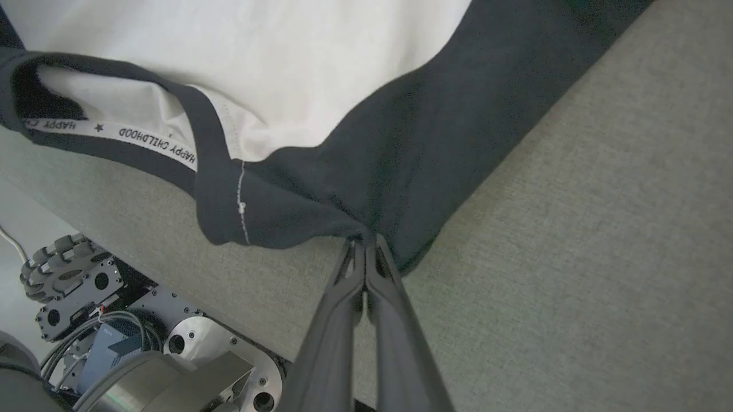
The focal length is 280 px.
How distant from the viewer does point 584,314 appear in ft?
0.412

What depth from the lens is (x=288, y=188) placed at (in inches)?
4.92

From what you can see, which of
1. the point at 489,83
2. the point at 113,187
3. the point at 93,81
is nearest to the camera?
the point at 489,83

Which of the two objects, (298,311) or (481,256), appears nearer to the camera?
(481,256)

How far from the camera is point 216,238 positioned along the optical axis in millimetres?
124

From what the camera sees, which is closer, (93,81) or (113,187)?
(93,81)

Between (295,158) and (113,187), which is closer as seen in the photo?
(295,158)

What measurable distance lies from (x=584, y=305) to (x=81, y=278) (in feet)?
1.718

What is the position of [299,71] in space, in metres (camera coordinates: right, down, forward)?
(-0.032, -0.067, 0.141)

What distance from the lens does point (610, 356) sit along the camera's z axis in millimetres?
123

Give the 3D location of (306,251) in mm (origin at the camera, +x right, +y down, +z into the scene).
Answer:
(-31, 26, 157)

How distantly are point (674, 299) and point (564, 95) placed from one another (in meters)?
0.105

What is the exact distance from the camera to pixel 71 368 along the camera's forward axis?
350mm

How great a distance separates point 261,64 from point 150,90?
0.060 metres

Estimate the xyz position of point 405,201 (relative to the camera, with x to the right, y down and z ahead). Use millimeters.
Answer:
(18, -1, 121)

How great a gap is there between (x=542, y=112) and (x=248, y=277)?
17.6cm

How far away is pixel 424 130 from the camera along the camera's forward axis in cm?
12.2

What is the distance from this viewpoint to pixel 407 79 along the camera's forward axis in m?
0.124

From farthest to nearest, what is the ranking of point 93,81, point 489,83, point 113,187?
point 113,187 → point 93,81 → point 489,83

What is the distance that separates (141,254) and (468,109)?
0.724ft

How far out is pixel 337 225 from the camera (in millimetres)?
114

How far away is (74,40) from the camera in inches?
6.77

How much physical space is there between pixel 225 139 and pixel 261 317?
106mm
